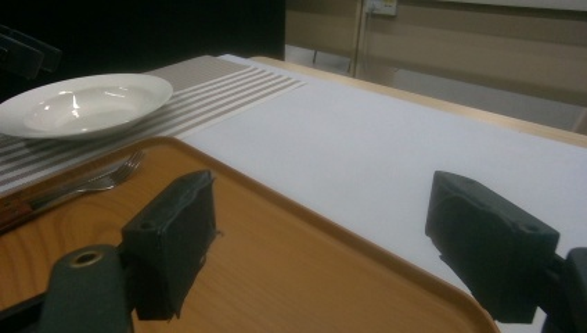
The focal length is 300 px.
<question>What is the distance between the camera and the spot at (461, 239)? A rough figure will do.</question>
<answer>around 8 cm</answer>
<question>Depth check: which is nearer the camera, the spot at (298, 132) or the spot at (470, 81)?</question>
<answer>the spot at (298, 132)</answer>
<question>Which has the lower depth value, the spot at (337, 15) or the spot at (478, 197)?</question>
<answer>the spot at (478, 197)</answer>
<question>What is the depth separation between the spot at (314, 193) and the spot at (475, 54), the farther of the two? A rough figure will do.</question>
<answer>around 99 cm</answer>
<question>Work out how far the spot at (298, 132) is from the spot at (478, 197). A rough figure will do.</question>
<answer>around 33 cm</answer>
